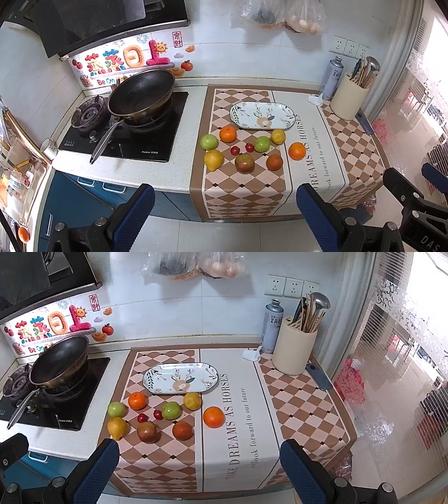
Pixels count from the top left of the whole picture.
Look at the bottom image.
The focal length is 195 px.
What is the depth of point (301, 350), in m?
0.644
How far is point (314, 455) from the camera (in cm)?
52.3
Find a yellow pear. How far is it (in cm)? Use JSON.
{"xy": [117, 427], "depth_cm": 52.8}
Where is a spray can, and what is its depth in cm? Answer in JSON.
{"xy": [272, 326], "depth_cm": 74.8}
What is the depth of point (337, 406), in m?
0.606
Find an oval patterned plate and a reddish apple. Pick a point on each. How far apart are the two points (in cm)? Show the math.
Oval patterned plate: at (153, 372), depth ≈ 74.1 cm
Reddish apple: at (146, 432), depth ≈ 51.6 cm
Gap across the image ≈ 18.2 cm
Depth gap = 74.1 - 51.6 = 22.5 cm
Straight-line distance = sqrt(gap across the image^2 + depth gap^2) = sqrt(18.2^2 + 22.5^2) = 28.9 cm
